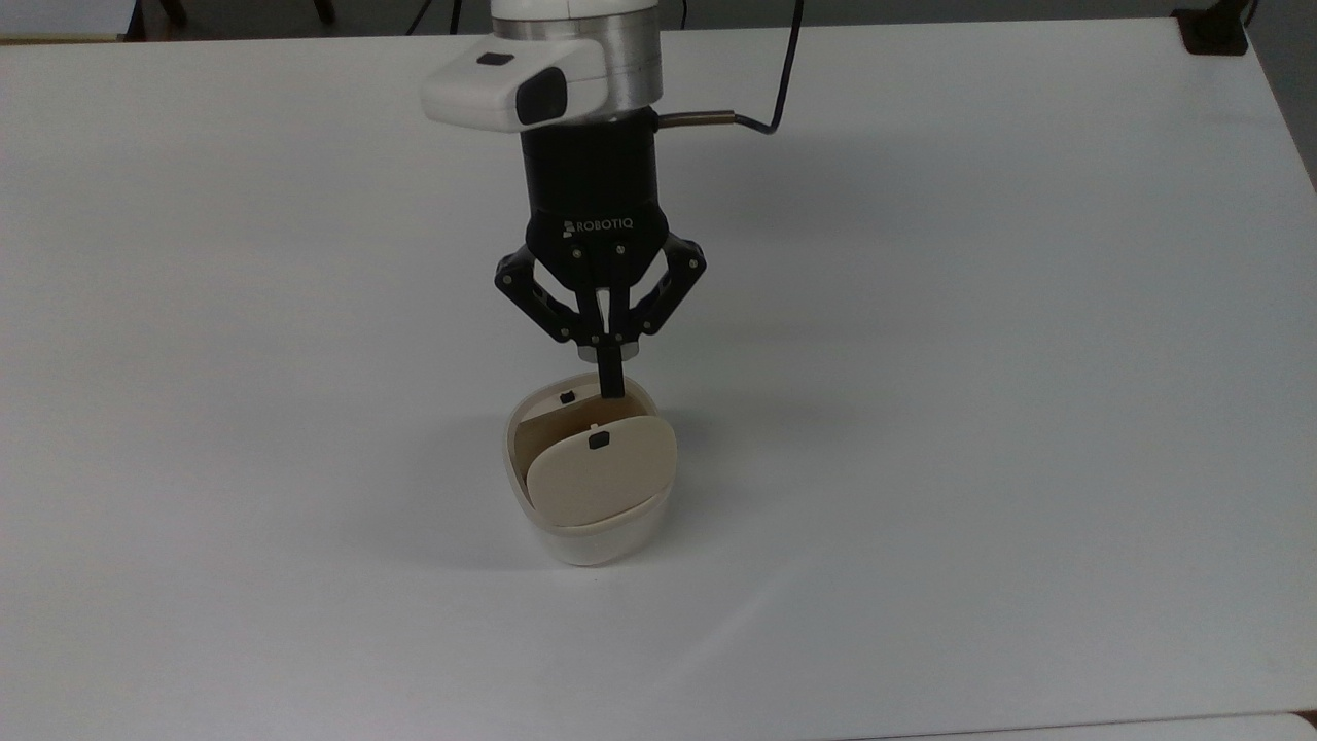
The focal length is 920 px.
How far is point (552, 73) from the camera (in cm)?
44.0
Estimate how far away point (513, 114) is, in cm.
43.2
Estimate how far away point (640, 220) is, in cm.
52.9
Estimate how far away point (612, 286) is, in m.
0.539
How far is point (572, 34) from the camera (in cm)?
44.9
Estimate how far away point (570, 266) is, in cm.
52.9
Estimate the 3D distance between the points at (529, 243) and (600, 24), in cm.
13.4
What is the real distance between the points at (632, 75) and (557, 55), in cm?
4.5
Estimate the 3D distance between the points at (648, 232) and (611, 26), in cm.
12.1
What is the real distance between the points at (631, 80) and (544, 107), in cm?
5.3
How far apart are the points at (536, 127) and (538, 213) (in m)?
0.048
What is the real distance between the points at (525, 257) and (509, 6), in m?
0.143
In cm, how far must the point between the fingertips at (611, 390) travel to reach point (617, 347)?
3.8
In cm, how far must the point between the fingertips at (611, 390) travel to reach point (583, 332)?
5.1
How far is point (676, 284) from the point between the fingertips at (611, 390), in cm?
8.8
